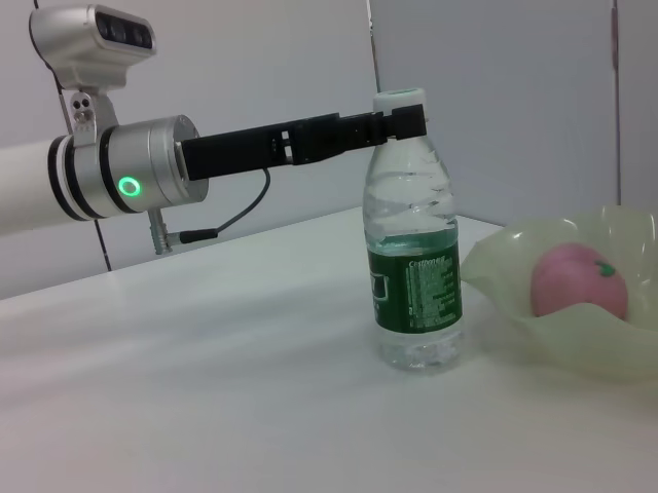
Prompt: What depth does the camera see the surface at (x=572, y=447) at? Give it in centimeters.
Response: Estimated at 32 centimeters.

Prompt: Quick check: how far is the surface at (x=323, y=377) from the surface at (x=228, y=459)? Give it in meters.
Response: Looks like 0.10 meters.

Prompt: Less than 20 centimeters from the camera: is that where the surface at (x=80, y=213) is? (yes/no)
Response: no

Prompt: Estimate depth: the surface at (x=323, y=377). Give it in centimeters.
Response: The surface at (x=323, y=377) sits about 43 centimeters away.

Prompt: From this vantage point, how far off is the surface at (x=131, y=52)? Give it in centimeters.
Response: I'd say 38 centimeters.

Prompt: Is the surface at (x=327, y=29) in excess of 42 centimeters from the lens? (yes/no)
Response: yes

